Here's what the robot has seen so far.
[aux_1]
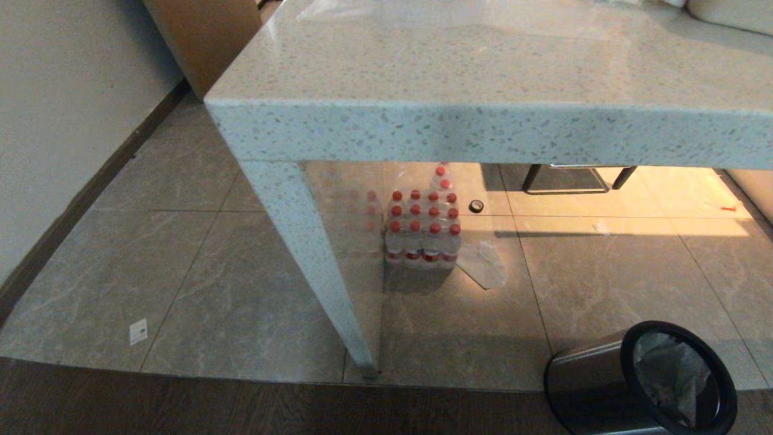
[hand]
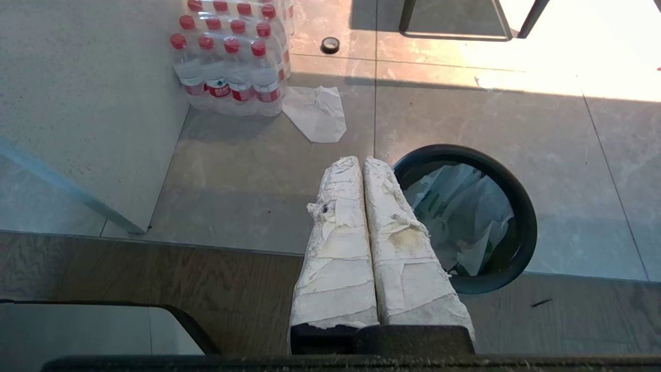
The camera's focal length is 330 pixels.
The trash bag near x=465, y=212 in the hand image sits 540 mm from the camera.
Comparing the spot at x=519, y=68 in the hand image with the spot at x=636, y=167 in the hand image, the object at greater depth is the spot at x=519, y=68 in the hand image.
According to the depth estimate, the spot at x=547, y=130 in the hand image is 929 mm from the camera.
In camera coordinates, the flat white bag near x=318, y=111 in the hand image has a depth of 935 mm.
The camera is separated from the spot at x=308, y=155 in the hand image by 869 mm.
